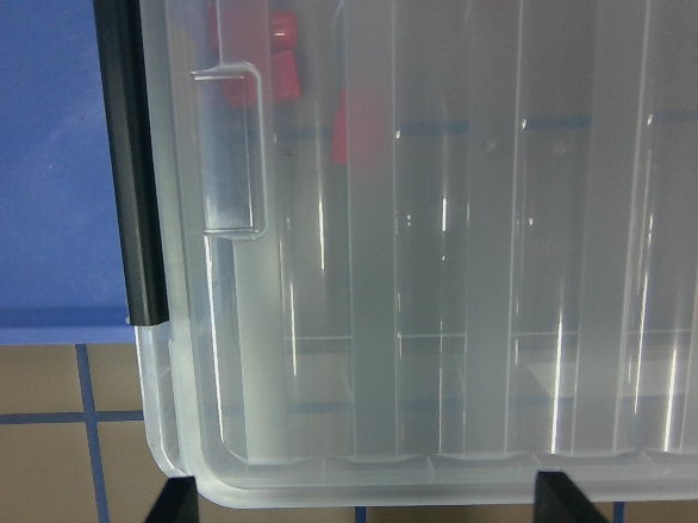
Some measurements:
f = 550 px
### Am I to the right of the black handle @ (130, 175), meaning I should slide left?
Yes

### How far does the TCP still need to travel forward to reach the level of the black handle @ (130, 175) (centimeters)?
10.4

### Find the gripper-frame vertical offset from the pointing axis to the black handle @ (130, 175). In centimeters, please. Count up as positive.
9.9

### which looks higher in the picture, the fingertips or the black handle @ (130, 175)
The black handle @ (130, 175)

